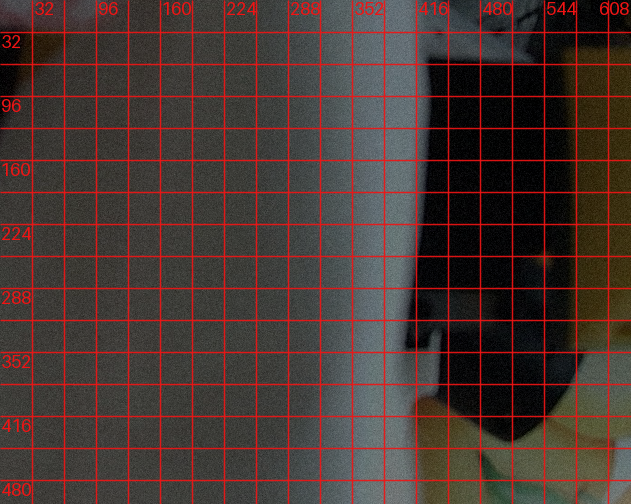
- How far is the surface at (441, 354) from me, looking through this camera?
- 207 mm.
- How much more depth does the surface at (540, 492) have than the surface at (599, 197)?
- 472 mm.
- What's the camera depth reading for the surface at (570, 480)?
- 574 mm.
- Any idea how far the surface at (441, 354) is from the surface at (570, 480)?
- 482 mm.
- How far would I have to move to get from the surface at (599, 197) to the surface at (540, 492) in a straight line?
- 571 mm.
